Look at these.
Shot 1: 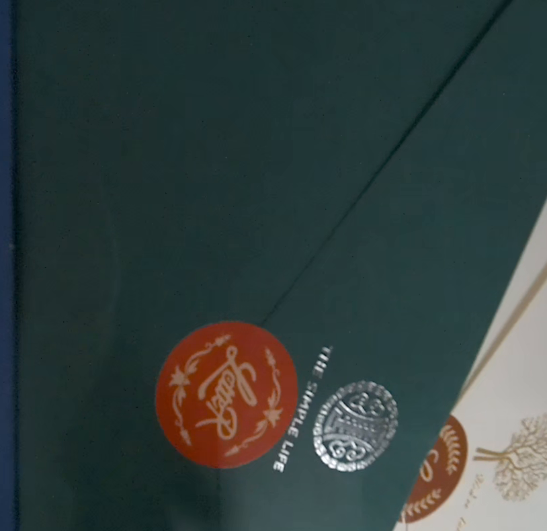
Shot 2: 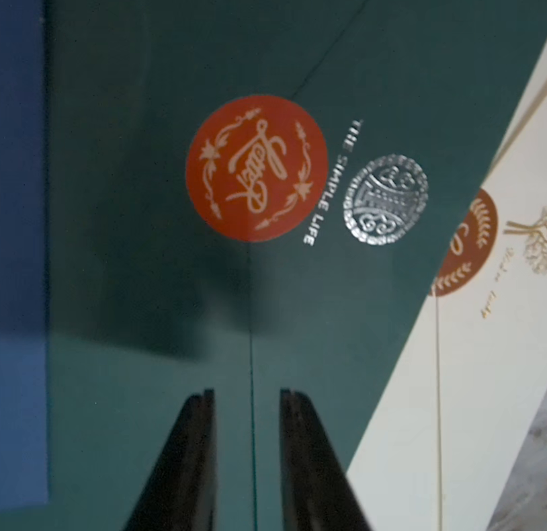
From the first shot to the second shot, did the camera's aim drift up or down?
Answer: Down.
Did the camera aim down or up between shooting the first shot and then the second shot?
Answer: Down.
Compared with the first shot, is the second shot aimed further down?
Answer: Yes.
